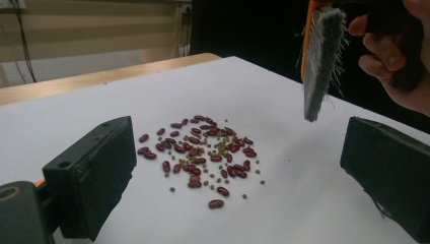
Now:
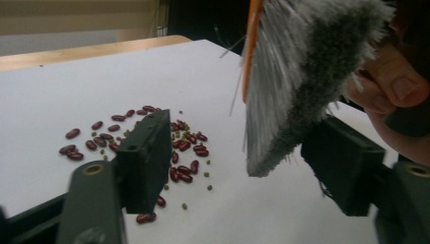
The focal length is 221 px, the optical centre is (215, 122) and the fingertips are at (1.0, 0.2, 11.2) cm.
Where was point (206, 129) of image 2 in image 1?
[251, 135]
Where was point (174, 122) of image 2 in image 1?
[223, 129]
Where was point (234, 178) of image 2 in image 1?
[282, 175]
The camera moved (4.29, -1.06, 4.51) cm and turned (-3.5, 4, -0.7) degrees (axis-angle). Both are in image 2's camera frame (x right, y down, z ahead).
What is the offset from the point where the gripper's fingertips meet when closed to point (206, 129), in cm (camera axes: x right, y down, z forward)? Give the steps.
Match in image 1: (251, 135)
Lens distortion: small
With the camera's turn undone = (251, 135) rotated by (3.5, -4, 0.7) degrees = (235, 122)
Disparity in x = 235 − 206 = 29 px
Pixels from centre = 235 − 215 = 20 px
Depth = (focal length × move right − pixels from centre × move ahead) ÷ disparity = (221 × 4.29 − 20 × 4.51) ÷ 29 = (948.09 − 90.2) ÷ 29 = 857.89 ÷ 29 = 29.6 cm
Right of the camera = (x − centre x) × depth ÷ focal length = (206 − 215) × 29.6 ÷ 221 = -1.2 cm
Down from the camera = (y − centre y) × depth ÷ focal length = (129 − 122) × 29.6 ÷ 221 = 0.9 cm
Offset = (right, down, depth) − fingertips = (-1.2, 0.9, 29.6) − (1.0, 0.2, 11.2) = (-2.2, 0.7, 18.4) cm
Between the fingers? no
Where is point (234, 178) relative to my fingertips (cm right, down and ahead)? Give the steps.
Match in image 1: (282, 175)
Lens distortion: small
With the camera's turn undone = (282, 175) rotated by (3.5, -4, 0.7) degrees = (264, 161)
Disparity in x = 264 − 234 = 30 px
Pixels from centre = 264 − 215 = 49 px
Depth = (focal length × move right − pixels from centre × move ahead) ÷ disparity = (221 × 4.29 − 49 × 4.51) ÷ 30 = (948.09 − 220.99) ÷ 30 = 727.1 ÷ 30 = 24.2 cm
Right of the camera = (x − centre x) × depth ÷ focal length = (234 − 215) × 24.2 ÷ 221 = 2.1 cm
Down from the camera = (y − centre y) × depth ÷ focal length = (178 − 122) × 24.2 ÷ 221 = 6.1 cm
Offset = (right, down, depth) − fingertips = (2.1, 6.1, 24.2) − (1.0, 0.2, 11.2) = (1.1, 5.9, 13.0) cm
Between the fingers? no
